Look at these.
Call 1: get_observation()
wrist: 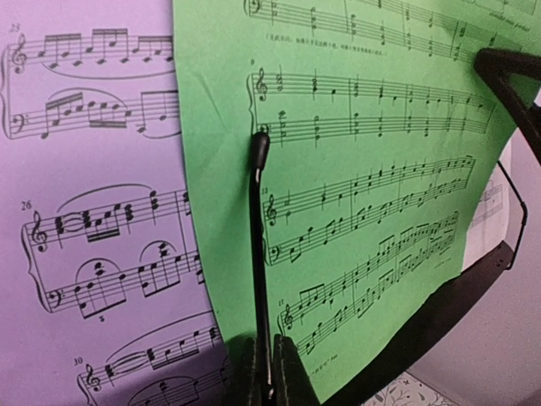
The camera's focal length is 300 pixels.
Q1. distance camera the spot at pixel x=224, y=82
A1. about 0.08 meters

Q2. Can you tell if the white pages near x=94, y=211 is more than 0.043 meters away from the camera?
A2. yes

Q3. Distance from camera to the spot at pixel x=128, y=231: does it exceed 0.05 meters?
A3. yes

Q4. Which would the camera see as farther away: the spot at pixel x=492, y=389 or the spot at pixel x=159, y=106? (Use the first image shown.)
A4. the spot at pixel x=492, y=389

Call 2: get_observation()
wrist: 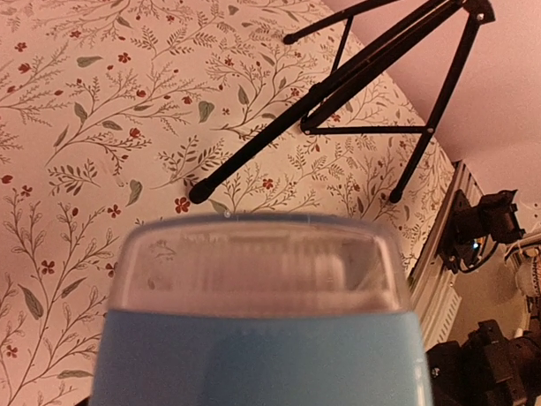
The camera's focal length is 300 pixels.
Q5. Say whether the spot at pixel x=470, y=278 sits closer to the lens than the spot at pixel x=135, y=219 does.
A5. no

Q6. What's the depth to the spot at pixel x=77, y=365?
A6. about 0.20 meters

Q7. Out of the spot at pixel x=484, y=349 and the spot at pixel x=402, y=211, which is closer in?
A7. the spot at pixel x=484, y=349

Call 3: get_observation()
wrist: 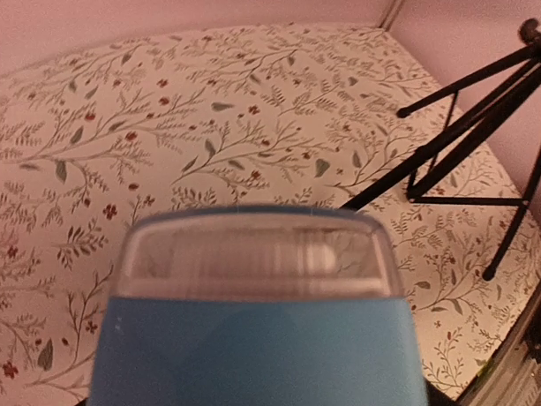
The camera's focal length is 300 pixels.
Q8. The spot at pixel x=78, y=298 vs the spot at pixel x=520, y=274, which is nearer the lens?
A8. the spot at pixel x=78, y=298

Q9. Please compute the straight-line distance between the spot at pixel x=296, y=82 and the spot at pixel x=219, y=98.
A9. about 0.14 meters

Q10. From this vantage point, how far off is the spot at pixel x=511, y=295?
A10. about 0.37 meters

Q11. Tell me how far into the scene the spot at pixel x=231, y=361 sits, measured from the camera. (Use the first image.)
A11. about 0.10 meters

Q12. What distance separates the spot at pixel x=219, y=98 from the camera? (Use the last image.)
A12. about 0.42 meters

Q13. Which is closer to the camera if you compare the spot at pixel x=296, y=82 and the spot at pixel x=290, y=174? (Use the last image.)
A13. the spot at pixel x=290, y=174

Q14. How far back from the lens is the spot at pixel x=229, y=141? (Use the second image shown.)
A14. about 0.34 meters

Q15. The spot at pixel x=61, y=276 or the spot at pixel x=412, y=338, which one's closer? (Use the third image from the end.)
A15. the spot at pixel x=61, y=276

